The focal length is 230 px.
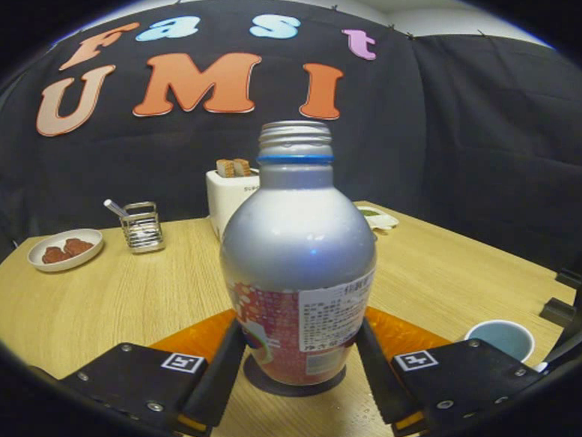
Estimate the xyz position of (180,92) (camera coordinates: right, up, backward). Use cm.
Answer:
(-27.4, 38.9, -40.1)

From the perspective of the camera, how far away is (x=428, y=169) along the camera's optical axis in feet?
2.57

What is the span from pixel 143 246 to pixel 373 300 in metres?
0.36

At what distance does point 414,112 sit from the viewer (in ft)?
2.19

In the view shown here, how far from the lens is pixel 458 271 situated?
267 mm

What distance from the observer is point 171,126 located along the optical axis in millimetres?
438

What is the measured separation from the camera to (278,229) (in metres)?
0.07

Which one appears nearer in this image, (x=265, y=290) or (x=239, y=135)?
(x=265, y=290)

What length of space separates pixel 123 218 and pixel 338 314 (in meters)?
0.35

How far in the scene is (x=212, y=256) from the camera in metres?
0.34

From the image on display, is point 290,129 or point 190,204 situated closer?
point 290,129

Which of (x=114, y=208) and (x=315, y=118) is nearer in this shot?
(x=114, y=208)

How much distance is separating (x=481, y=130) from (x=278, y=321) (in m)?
0.92

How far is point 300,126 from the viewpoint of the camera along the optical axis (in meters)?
0.07

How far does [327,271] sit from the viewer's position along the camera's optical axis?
0.07m

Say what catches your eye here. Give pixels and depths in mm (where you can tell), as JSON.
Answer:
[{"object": "silver bottle", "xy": [298, 243], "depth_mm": 71}, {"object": "cup", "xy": [501, 337]}, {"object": "wire holder", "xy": [141, 228]}, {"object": "dark round coaster", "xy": [285, 390]}, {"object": "orange mat", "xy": [405, 333], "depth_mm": 82}, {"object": "white toaster", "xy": [228, 200], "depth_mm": 338}]

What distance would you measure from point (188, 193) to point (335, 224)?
532 millimetres

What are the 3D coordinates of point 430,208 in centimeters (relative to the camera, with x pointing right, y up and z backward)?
(57.3, 5.7, -81.6)
